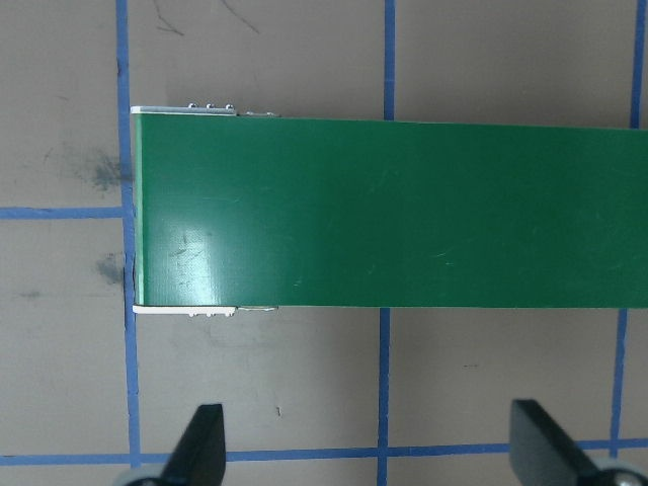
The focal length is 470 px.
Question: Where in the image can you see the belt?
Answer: (395, 213)

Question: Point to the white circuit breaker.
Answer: No white circuit breaker in view

